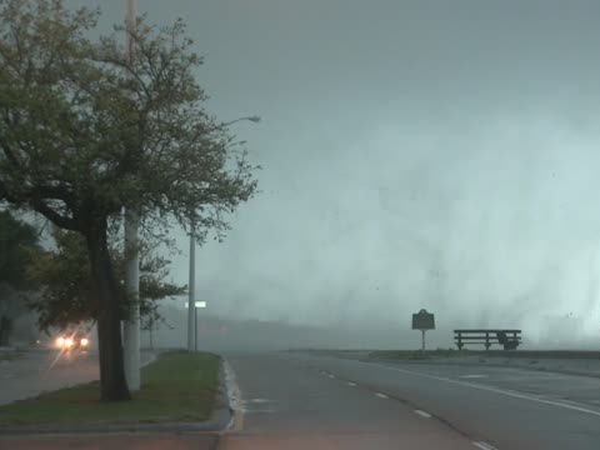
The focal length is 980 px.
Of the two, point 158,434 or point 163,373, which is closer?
point 158,434

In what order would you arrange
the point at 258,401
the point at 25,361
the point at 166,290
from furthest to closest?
the point at 25,361 > the point at 166,290 > the point at 258,401

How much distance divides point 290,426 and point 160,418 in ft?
7.89

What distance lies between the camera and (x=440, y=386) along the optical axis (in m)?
29.6

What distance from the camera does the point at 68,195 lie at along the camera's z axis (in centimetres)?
1998

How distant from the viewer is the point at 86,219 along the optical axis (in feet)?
66.6

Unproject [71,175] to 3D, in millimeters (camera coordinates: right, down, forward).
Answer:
(-4397, -952, 18800)

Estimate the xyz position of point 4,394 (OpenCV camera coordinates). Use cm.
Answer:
(-867, 497, 2855)

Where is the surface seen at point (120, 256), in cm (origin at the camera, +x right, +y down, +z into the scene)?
(-479, 85, 2606)

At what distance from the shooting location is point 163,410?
19.5 meters

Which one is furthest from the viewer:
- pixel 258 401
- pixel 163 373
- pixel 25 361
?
pixel 25 361

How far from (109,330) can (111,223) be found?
274 centimetres

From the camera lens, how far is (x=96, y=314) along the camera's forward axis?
24.1 metres

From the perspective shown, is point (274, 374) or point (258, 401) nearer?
point (258, 401)

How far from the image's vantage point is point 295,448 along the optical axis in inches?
572

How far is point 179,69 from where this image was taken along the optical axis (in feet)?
65.3

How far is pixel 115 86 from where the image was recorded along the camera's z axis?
2000 centimetres

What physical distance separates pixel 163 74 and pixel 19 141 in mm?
3289

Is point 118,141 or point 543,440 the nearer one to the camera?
point 543,440

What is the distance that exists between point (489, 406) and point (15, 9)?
1314cm

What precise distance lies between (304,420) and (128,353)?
21.5ft

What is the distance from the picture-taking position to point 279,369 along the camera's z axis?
44021mm

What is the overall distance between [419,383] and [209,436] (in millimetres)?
16580
